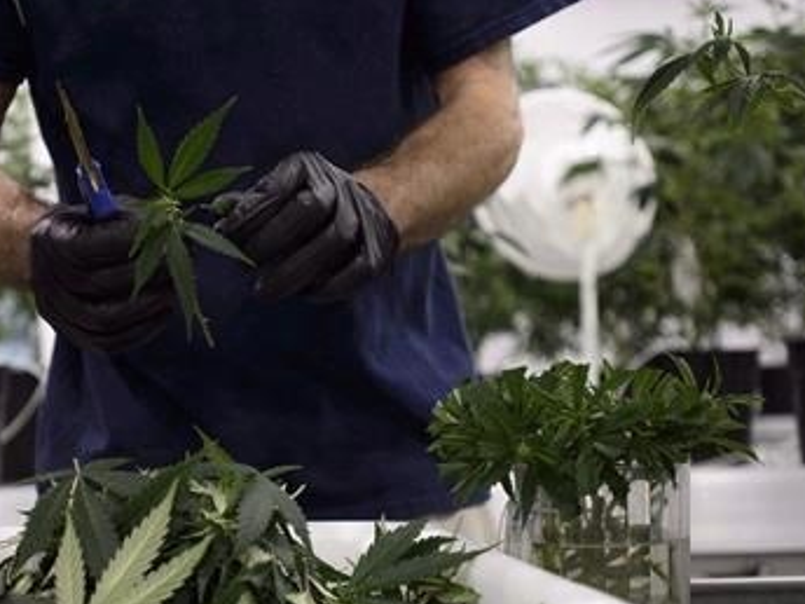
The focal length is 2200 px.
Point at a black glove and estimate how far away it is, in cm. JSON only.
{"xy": [312, 230], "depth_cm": 160.6}
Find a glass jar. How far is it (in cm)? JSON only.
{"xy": [614, 541], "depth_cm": 132.7}
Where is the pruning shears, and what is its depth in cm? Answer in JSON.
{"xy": [87, 165], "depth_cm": 137.5}
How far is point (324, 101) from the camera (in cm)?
191.0
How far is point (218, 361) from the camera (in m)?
1.95
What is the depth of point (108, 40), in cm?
189.7
